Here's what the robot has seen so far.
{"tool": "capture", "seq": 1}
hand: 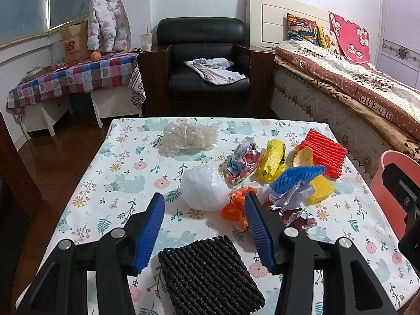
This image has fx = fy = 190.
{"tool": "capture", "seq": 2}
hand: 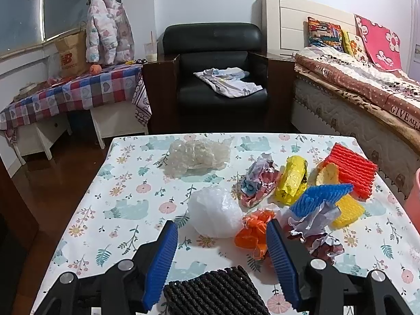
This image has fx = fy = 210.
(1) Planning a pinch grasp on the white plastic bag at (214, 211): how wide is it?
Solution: About 5 cm.
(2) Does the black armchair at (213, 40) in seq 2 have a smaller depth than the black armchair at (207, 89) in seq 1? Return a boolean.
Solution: False
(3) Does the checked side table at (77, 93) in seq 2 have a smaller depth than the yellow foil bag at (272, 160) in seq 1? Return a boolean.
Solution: False
